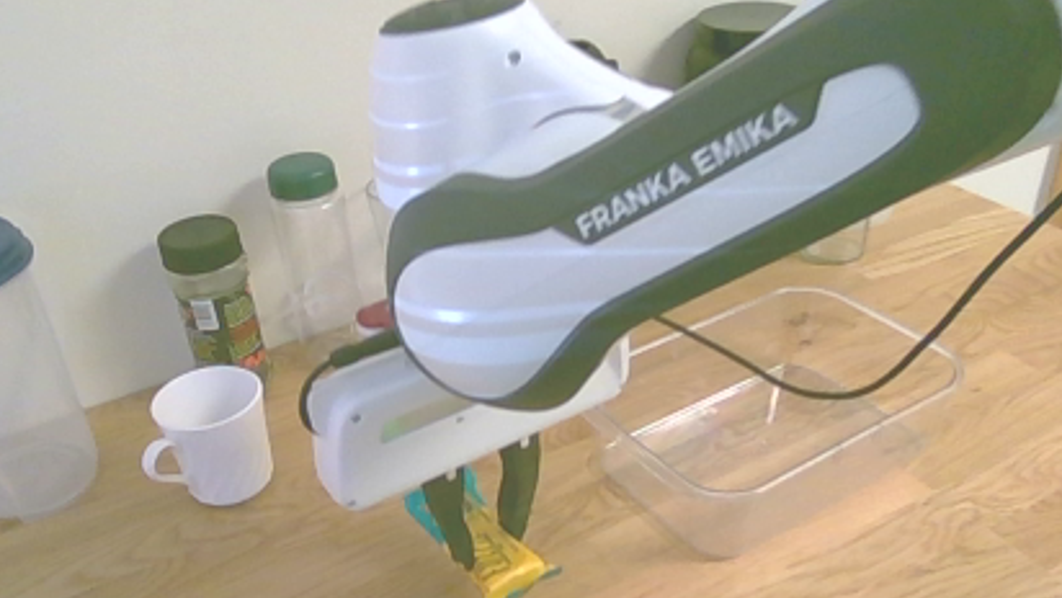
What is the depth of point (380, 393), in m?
0.529
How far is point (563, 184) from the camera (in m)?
0.340
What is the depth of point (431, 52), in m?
0.435
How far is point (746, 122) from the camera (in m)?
0.298
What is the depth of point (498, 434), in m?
0.592
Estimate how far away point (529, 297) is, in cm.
36.0
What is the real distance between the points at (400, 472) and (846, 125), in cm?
33.8
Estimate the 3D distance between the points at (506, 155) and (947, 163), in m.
0.174
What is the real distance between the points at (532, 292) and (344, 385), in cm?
19.8
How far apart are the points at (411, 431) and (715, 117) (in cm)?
29.3
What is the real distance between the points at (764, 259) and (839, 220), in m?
0.026
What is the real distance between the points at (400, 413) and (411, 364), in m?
0.027
